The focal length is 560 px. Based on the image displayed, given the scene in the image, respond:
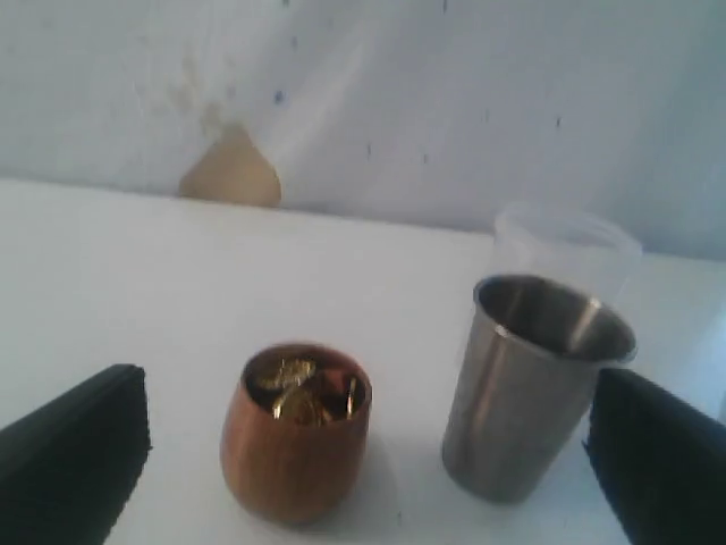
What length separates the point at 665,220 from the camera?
2.558 feet

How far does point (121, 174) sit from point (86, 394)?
1.889 ft

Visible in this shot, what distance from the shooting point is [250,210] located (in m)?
0.647

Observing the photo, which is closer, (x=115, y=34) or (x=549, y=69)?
(x=115, y=34)

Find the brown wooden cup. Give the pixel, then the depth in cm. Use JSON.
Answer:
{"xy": [296, 432], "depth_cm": 25.1}

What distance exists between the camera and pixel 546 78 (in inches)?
25.76

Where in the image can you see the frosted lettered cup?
[567,243]

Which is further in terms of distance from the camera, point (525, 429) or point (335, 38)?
point (335, 38)

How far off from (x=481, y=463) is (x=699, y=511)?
0.248 metres

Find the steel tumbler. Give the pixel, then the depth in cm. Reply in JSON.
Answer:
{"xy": [528, 387], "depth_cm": 28.1}

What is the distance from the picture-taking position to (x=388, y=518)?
1.012ft

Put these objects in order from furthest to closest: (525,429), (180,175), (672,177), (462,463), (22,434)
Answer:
(672,177), (180,175), (462,463), (525,429), (22,434)

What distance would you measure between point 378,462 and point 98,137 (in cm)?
46.0

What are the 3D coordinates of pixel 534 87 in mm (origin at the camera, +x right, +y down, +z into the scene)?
(202, -186, 657)

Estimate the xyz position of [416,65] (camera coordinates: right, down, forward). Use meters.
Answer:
(0.060, -0.202, 0.621)

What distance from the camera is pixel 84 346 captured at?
0.383m

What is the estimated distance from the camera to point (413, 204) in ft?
2.296

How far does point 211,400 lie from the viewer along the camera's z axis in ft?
1.185

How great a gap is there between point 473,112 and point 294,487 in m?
0.506

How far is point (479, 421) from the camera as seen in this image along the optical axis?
12.17 inches
